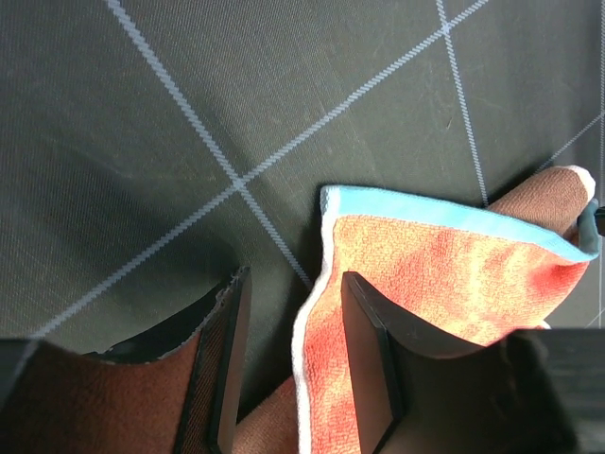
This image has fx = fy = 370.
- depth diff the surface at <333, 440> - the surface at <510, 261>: -55mm.
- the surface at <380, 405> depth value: 78mm.
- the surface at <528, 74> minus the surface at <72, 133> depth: 80mm.
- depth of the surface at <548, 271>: 236mm.
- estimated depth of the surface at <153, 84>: 113mm.
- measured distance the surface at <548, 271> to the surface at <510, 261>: 40mm.
